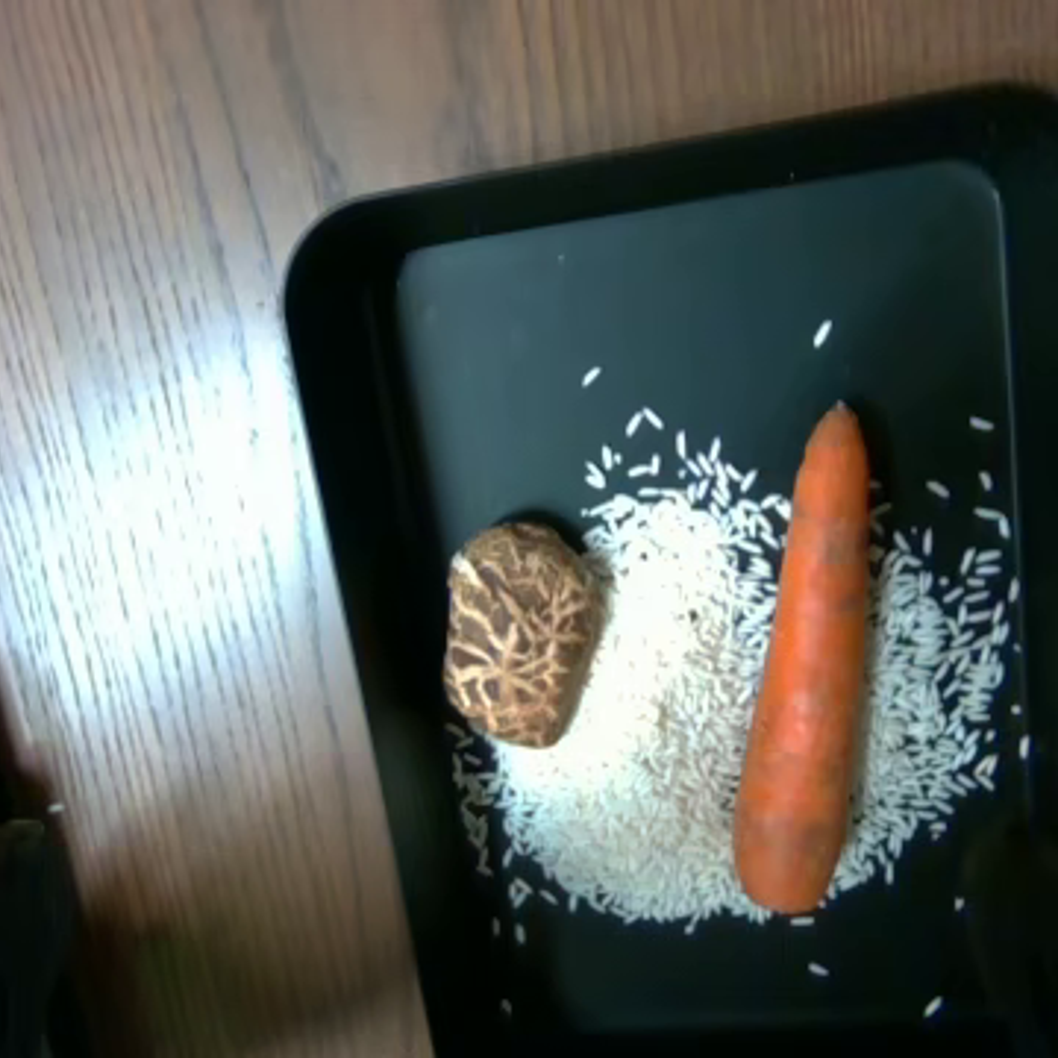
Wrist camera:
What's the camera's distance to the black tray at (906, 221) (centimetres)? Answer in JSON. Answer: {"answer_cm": 23.9}
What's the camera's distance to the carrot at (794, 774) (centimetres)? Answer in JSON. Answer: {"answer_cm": 25.2}
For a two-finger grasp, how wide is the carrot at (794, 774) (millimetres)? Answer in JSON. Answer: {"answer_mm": 23}
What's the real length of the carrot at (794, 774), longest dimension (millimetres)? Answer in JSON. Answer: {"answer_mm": 136}
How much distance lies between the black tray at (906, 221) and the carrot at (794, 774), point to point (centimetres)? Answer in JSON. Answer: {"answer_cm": 14.5}
